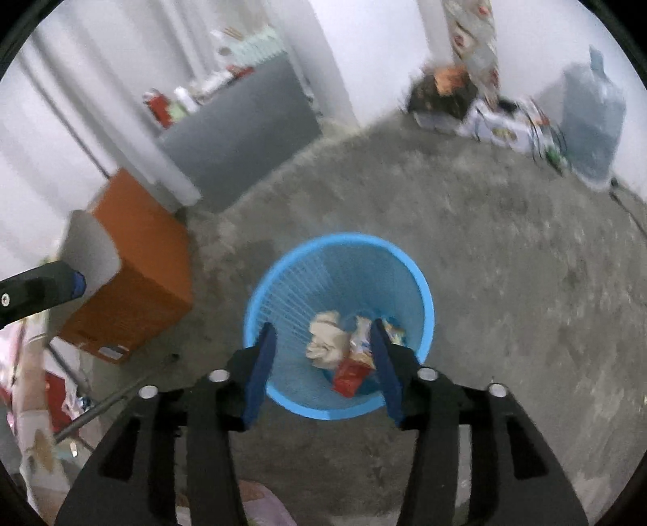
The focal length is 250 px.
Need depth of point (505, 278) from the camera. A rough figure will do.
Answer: 44 centimeters
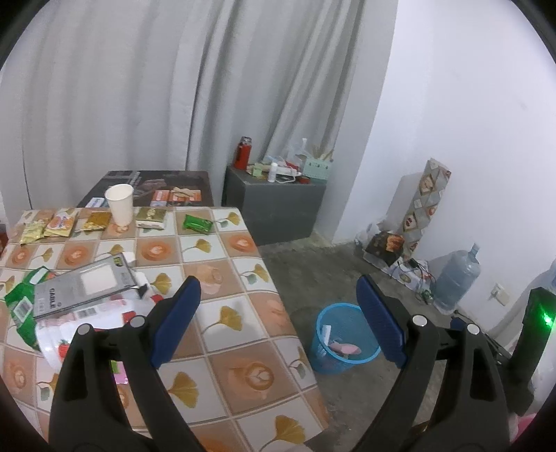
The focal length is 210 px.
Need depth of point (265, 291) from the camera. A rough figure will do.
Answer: 38 centimeters
